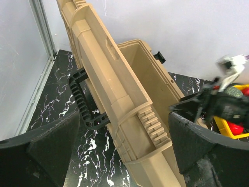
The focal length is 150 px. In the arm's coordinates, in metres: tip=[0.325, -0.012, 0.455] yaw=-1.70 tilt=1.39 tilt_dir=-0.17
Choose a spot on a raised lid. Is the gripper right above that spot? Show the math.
Raised lid: at (128, 116)
Where the gripper would land: (97, 162)
Offset right in the picture ≈ 0.016 m
Offset up in the picture ≈ 0.017 m
Picture right, in the arm's axes = (cos(yaw), sin(yaw)) = (cos(-1.70), sin(-1.70)) = (-0.129, -0.992)
Picture up, in the arm's axes = (-sin(yaw), cos(yaw)) = (0.992, -0.129)
Move = offset right × picture right + offset up × picture up = 0.016 × (-0.129, -0.992) + 0.017 × (0.992, -0.129) = (0.015, -0.018) m
Goal = tip + move = (0.325, -0.012) + (0.015, -0.018) = (0.340, -0.030) m
Distance to move = √(0.015² + (-0.018)²) = 0.023 m
Lined up (within 0.02 m)? 0.023 ≥ 0.02, so no
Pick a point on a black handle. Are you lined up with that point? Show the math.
Black handle: at (83, 101)
Where the gripper would land: (97, 162)
Offset right in the picture ≈ -0.055 m
Offset up in the picture ≈ 0.099 m
Picture right, in the arm's axes = (cos(yaw), sin(yaw)) = (cos(-1.70), sin(-1.70)) = (-0.129, -0.992)
Picture up, in the arm's axes = (-sin(yaw), cos(yaw)) = (0.992, -0.129)
Move = offset right × picture right + offset up × picture up = -0.055 × (-0.129, -0.992) + 0.099 × (0.992, -0.129) = (0.105, 0.042) m
Goal = tip + move = (0.325, -0.012) + (0.105, 0.042) = (0.430, 0.030) m
Distance to move = √(0.105² + 0.042²) = 0.113 m
Lined up (within 0.02 m)? 0.113 ≥ 0.02, so no
